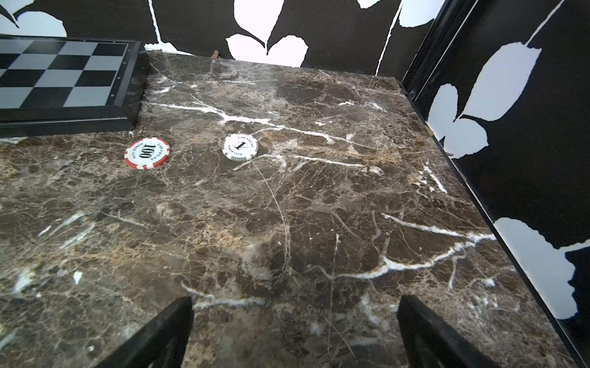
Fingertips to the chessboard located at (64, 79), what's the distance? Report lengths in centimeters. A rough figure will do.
31 centimetres.
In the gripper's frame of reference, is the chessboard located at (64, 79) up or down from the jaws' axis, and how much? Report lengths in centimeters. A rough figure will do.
Up 9 centimetres.
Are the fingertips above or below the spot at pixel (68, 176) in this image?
Below.
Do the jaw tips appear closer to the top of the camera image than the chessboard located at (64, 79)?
No.
